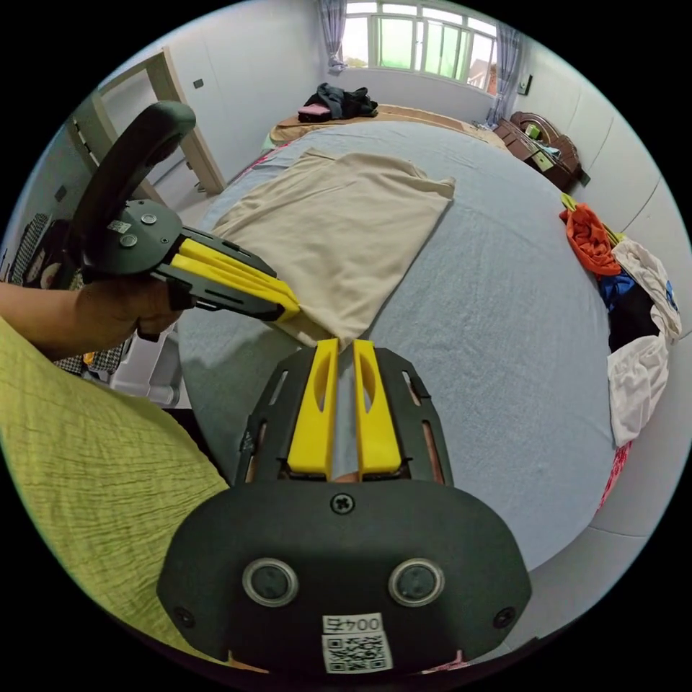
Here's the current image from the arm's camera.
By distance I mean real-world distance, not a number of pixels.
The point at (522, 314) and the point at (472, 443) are 0.289 m apart.
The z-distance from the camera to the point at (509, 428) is 0.276 m.
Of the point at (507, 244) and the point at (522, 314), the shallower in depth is the point at (522, 314).
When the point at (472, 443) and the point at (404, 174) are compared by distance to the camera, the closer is the point at (472, 443).
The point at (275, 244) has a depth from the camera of 0.367 m.
